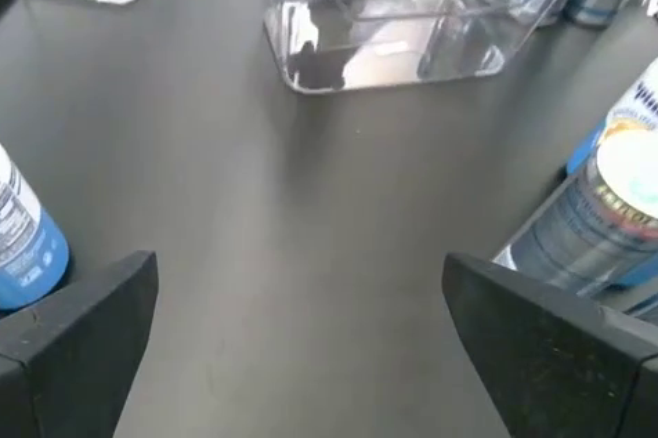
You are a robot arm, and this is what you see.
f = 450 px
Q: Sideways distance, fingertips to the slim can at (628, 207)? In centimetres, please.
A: 14.7 centimetres right
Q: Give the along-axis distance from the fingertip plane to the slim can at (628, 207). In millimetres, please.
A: 84 millimetres
